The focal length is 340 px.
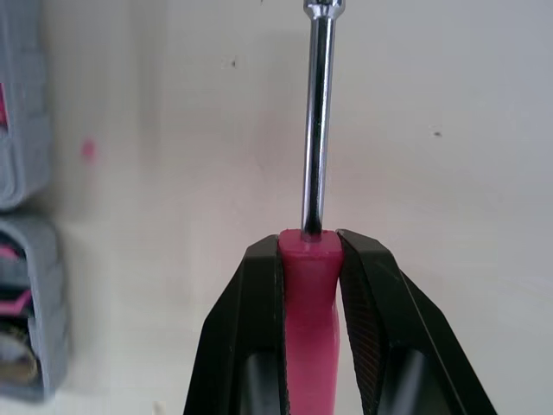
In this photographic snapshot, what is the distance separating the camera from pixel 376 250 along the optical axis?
8.3 centimetres

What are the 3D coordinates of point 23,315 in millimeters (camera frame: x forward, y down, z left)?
(176, 56, 134)

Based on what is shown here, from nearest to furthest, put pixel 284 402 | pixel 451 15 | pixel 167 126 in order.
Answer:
pixel 284 402 → pixel 451 15 → pixel 167 126

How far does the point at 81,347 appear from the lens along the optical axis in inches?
7.77

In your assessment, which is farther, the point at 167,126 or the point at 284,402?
the point at 167,126

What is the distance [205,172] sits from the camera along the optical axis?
0.485 ft

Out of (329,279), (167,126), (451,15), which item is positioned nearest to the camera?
(329,279)

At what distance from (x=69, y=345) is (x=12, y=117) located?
0.136 m

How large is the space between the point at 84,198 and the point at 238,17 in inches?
4.24

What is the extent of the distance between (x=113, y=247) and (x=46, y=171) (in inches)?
1.81

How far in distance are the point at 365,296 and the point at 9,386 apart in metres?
0.228

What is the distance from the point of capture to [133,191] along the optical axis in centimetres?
15.6

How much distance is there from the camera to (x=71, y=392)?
21.4 cm

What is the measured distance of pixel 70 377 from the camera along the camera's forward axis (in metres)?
0.209

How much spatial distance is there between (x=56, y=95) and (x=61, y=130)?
0.049ft

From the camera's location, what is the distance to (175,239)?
0.531 feet

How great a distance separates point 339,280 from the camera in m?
0.094

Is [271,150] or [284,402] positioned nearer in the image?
[284,402]

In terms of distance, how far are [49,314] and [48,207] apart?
0.060 m

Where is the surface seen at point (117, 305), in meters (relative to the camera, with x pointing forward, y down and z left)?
(0.181, 0.052, 0.086)

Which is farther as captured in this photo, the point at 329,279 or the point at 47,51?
the point at 47,51

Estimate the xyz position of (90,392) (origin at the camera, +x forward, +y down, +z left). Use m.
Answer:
(0.212, 0.116, 0.119)

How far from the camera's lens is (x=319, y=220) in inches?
3.69
